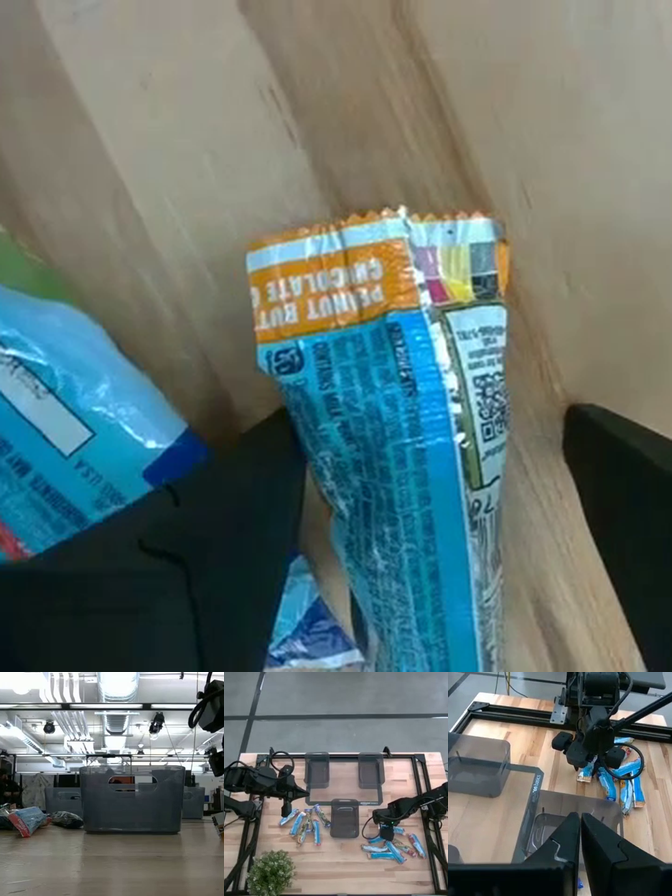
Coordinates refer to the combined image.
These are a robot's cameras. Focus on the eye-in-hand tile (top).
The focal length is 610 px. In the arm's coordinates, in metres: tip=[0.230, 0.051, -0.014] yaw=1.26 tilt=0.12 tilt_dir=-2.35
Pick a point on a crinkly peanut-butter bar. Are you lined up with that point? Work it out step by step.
Crinkly peanut-butter bar: pixel (402, 411)
Going straight down, the gripper lands at: (456, 433)
Error right in the picture: about -0.007 m
Error up in the picture: about 0.013 m
Picture right, in the arm's axes = (cos(yaw), sin(yaw)) = (cos(1.26), sin(1.26)) = (0.306, 0.952)
Picture up, in the arm's axes = (-sin(yaw), cos(yaw)) = (-0.952, 0.306)
Move = error right * picture right + error up * picture up = -0.007 * (0.306, 0.952) + 0.013 * (-0.952, 0.306) = (-0.015, -0.003) m
New position = tip + move = (0.230, 0.051) + (-0.015, -0.003) = (0.215, 0.048) m
Length of the move = sqrt((-0.015)^2 + (-0.003)^2) = 0.015 m
Lined up (within 0.02 m)? 0.015 < 0.02, so yes
